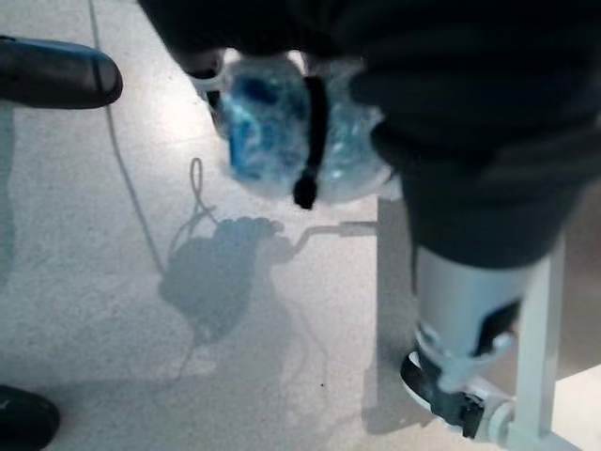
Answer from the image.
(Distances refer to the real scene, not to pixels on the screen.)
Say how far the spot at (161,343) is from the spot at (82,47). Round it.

Approximately 0.36 m.

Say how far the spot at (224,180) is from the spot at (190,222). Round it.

Approximately 0.07 m.

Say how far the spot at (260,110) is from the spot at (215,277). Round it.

Approximately 0.34 m.

